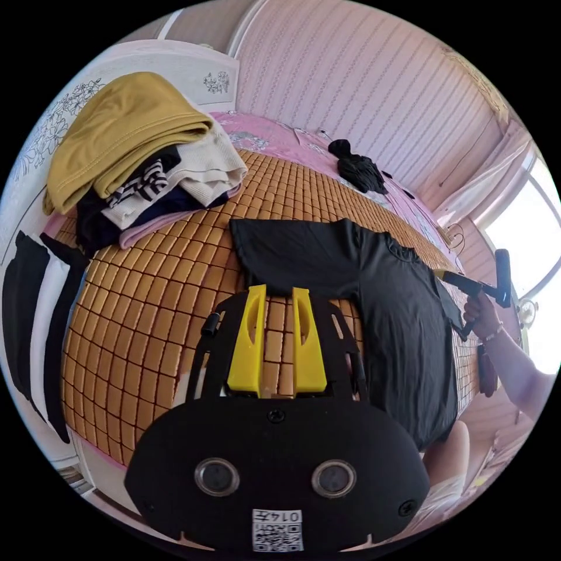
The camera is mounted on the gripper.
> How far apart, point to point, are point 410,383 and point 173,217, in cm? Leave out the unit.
55.9
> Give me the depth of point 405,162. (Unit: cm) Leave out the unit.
115.6
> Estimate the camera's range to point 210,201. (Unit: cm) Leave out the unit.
23.0
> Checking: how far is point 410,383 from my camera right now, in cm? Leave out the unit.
24.2
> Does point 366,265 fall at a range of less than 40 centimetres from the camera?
Yes.
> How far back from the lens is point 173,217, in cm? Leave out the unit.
23.5
